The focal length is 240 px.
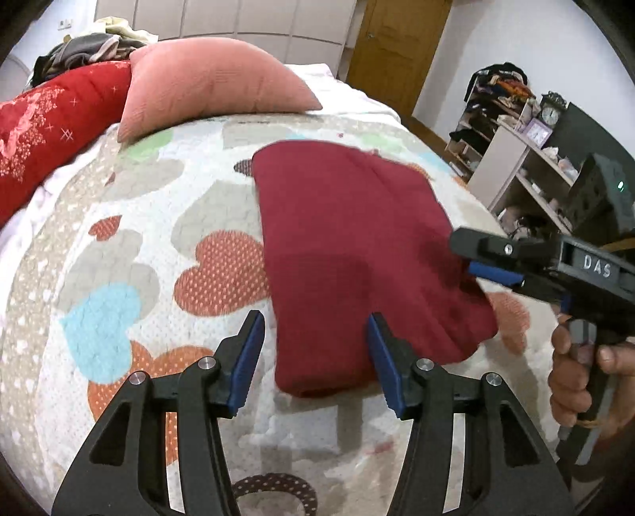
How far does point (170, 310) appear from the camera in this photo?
16.0 cm

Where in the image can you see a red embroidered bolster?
(52, 115)

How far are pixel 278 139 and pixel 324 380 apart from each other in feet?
1.18

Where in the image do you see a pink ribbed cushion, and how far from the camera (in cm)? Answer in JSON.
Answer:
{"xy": [210, 83], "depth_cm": 31.6}

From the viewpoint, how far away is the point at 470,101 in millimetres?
1453

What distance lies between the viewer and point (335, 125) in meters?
0.47

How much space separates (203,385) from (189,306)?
4.61 inches

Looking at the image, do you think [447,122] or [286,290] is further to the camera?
[447,122]

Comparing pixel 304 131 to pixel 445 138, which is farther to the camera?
pixel 445 138

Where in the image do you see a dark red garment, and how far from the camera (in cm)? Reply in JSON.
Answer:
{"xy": [357, 246], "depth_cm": 17.0}

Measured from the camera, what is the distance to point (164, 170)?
0.27m

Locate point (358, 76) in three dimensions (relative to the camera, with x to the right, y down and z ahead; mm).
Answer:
(483, -2005, 2093)

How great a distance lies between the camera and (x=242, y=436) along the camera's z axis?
11.5 centimetres

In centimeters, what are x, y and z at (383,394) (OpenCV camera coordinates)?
(4.9, 9.6, 14.9)

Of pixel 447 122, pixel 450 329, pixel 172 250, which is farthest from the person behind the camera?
pixel 447 122

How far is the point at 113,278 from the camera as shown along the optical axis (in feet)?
0.53

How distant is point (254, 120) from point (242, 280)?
34.7cm

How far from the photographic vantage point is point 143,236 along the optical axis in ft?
0.65

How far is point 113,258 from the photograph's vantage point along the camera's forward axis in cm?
17.4

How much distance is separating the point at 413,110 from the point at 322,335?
10.944 ft

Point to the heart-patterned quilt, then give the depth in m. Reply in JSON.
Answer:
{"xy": [119, 254], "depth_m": 0.179}

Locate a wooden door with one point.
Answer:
(397, 44)
